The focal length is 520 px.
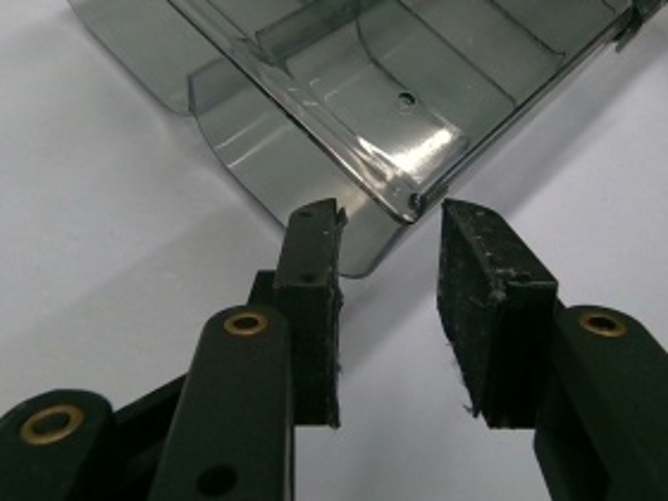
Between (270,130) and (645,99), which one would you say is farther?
(645,99)

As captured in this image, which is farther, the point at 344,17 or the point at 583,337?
the point at 344,17

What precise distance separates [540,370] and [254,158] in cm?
9.4

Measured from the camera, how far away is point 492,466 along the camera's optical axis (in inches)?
4.99

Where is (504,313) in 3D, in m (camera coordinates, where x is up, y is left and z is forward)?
(-0.009, -0.024, 0.073)

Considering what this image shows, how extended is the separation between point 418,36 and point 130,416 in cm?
15.0

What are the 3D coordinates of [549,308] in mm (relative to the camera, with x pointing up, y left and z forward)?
(-8, -30, 73)

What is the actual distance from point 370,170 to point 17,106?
10.9cm

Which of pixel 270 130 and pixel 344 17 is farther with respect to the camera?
pixel 344 17

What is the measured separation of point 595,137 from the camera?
0.17m

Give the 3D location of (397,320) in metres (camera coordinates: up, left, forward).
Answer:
(-0.018, -0.017, 0.136)

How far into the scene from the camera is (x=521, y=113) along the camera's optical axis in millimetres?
94

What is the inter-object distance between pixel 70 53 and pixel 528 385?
0.15 meters

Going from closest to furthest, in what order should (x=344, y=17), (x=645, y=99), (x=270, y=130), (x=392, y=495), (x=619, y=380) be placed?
(x=619, y=380) < (x=392, y=495) < (x=270, y=130) < (x=344, y=17) < (x=645, y=99)

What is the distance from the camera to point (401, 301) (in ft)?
0.45

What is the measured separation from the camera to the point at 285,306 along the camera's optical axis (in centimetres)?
7.4

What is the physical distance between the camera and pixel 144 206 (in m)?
0.13

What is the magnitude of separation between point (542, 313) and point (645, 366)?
0.047 feet

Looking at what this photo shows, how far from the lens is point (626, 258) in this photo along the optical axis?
0.518 ft

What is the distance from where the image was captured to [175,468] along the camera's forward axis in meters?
0.05

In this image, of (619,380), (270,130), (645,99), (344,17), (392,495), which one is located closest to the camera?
(619,380)

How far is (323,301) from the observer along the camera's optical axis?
7.4 centimetres

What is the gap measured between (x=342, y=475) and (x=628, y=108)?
159 millimetres
